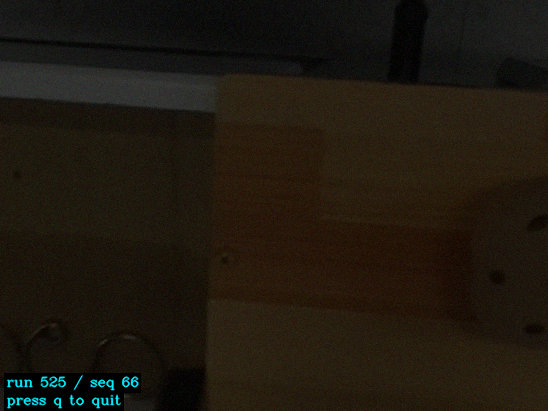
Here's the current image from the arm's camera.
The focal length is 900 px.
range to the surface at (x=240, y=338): 31.7 centimeters
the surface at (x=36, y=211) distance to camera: 42.2 centimeters
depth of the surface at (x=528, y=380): 30.3 centimeters
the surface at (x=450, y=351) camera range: 30.6 centimeters
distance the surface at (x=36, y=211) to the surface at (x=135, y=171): 5.3 centimeters
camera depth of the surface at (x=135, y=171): 40.9 centimeters
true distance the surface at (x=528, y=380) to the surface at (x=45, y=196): 23.3 centimeters
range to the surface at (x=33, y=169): 41.5 centimeters
